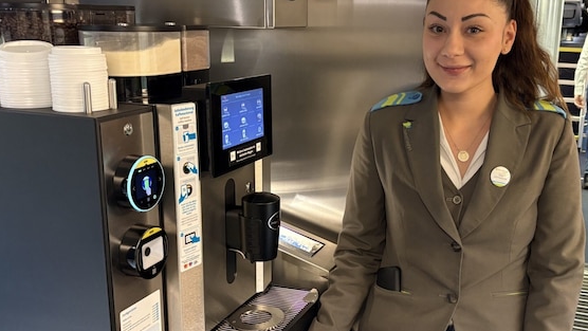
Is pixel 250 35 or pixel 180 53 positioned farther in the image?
pixel 250 35

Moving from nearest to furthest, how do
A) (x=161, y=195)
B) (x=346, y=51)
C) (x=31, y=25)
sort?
(x=161, y=195), (x=31, y=25), (x=346, y=51)

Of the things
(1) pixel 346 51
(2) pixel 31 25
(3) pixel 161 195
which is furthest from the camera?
(1) pixel 346 51

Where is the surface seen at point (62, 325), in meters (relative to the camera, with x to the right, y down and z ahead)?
(-0.39, 0.27, 1.07)

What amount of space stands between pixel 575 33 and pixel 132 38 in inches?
325

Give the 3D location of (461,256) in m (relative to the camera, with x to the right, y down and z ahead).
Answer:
(0.30, 0.17, 1.12)

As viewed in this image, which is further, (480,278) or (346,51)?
(346,51)

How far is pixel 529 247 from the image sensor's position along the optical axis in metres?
1.15

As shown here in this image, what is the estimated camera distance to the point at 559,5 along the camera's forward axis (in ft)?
19.0

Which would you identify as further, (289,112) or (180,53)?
(289,112)

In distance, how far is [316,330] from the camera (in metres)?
1.25

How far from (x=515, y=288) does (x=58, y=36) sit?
1.01 metres

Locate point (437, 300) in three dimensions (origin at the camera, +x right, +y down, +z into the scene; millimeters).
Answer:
(268, 254, 1157)

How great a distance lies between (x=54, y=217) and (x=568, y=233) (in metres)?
0.88

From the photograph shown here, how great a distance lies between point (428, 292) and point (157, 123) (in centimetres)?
58

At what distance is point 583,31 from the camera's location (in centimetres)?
818

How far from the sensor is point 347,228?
129 cm

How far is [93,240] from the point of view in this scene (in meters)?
1.00

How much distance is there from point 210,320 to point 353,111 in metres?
0.71

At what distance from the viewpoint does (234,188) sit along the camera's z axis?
1.27 meters

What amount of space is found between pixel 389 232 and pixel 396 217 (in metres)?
0.05

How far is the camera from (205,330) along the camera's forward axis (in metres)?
1.21

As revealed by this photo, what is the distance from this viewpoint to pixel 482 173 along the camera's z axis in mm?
1111
